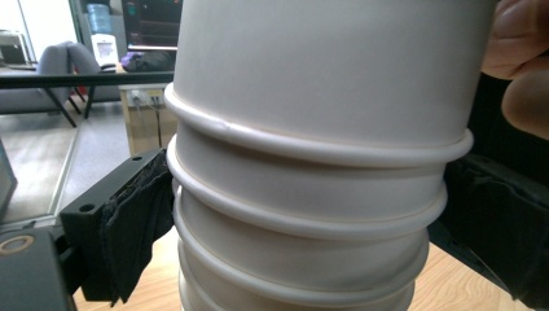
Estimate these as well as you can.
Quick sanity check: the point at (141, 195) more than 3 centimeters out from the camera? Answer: yes
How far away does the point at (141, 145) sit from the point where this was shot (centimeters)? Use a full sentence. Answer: The point at (141, 145) has a depth from the camera of 150.9 centimeters.
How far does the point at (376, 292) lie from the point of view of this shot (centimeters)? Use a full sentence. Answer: The photo places the point at (376, 292) at a depth of 6.3 centimeters.
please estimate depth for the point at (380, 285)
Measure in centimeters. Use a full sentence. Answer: In camera coordinates, the point at (380, 285) has a depth of 6.4 centimeters.
